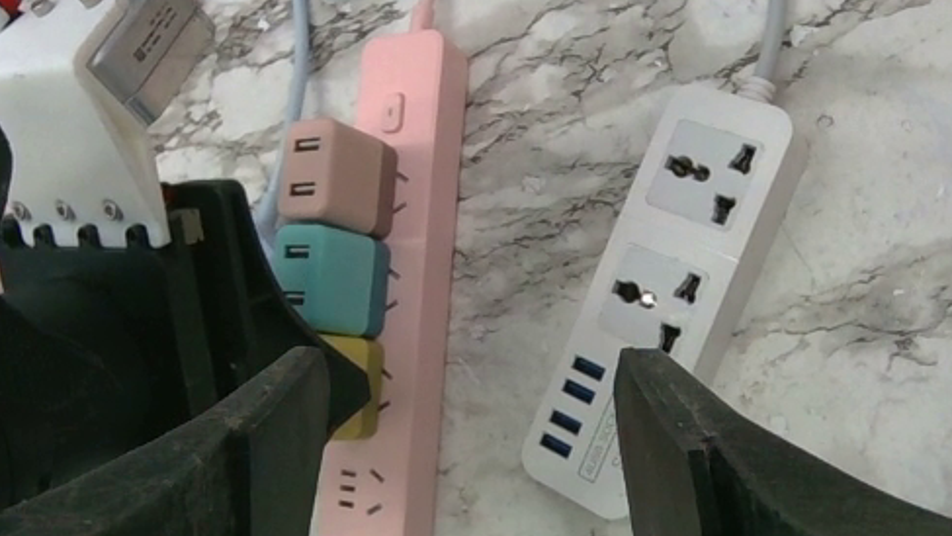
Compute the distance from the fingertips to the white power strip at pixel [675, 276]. It measures 168 mm.
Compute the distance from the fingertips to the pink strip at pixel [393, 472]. It measures 213 mm.
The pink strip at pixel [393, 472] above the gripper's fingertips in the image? No.
